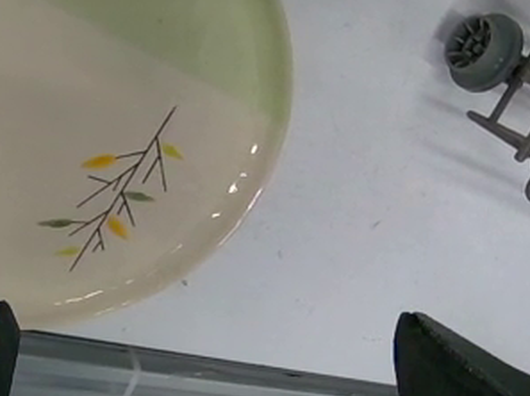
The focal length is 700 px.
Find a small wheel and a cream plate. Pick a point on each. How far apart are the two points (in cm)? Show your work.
Small wheel: at (486, 43), depth ~ 30.6 cm
Cream plate: at (13, 47), depth ~ 26.2 cm
Difference across the image ~ 19.5 cm
Depth difference = 30.6 - 26.2 = 4.4 cm
Distance = sqrt(difference across the image**2 + depth difference**2) = sqrt(19.5**2 + 4.4**2) = 20.0 cm
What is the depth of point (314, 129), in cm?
34.0
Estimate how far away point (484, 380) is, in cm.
10.0
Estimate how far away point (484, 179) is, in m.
0.400
